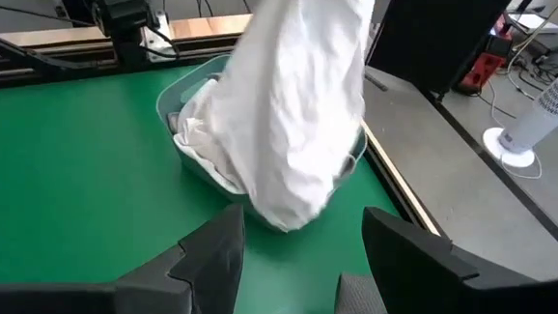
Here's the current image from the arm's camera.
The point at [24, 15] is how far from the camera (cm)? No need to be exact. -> 71
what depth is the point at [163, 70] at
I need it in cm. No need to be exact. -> 66
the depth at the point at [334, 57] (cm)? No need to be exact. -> 36
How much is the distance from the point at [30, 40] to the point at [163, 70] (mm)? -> 287
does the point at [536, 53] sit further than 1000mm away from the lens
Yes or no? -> Yes
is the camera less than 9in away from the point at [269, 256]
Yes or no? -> No
